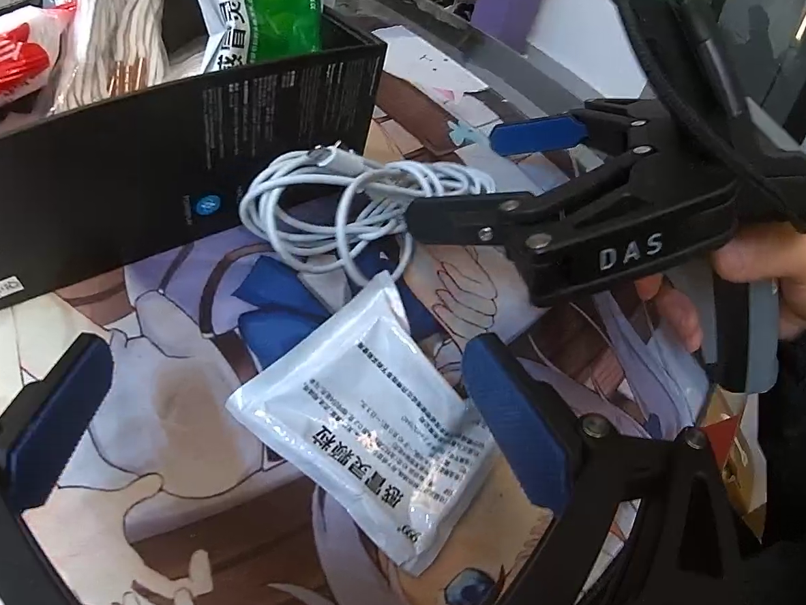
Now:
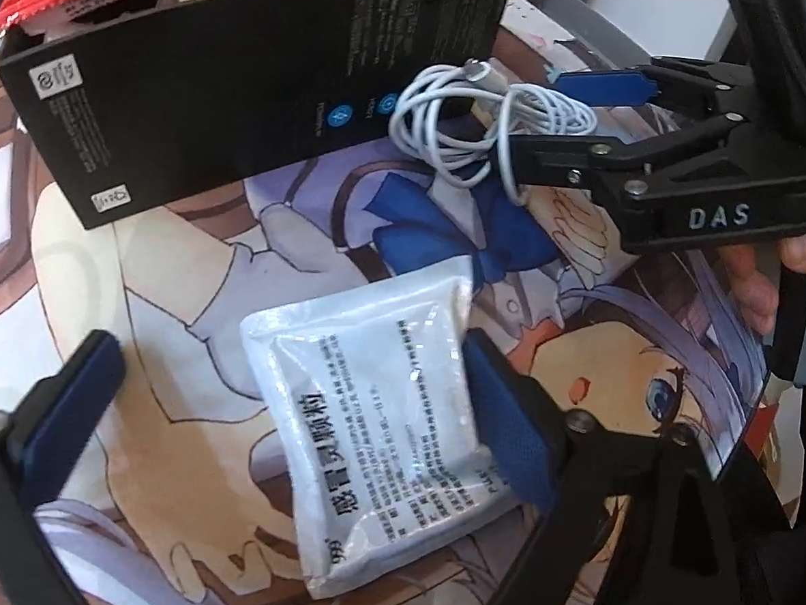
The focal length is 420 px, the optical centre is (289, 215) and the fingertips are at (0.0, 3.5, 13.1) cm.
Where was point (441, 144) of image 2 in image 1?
[294, 231]
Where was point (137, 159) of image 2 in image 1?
[24, 255]
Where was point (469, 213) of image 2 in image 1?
[340, 293]
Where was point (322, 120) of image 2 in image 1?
[191, 210]
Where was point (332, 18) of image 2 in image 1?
[188, 116]
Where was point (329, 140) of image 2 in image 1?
[201, 227]
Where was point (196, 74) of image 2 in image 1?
[61, 181]
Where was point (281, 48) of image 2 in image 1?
[137, 151]
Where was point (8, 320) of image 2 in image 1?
out of view
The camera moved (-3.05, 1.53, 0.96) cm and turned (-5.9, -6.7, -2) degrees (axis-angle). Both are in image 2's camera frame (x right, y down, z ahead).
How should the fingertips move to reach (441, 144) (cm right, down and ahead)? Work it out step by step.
Same point in image 1: (294, 231)
Lens distortion: too large to triangulate
Depth by eye ≈ 14.4 cm
Right of the camera ≈ 5.5 cm
Down from the camera ≈ -2.5 cm
Offset = (right, down, depth) − fingertips = (5.5, -2.5, 14.4) − (0.0, 3.5, 13.1) = (5.5, -6.0, 1.3) cm
Between the fingers? no
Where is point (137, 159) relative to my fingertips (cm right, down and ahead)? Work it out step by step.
Same point in image 1: (24, 255)
Lens distortion: too large to triangulate
Depth by eye ≈ 12.7 cm
Right of the camera ≈ -4.8 cm
Down from the camera ≈ -1.8 cm
Offset = (right, down, depth) − fingertips = (-4.8, -1.8, 12.7) − (0.0, 3.5, 13.1) = (-4.8, -5.3, -0.4) cm
Between the fingers? no
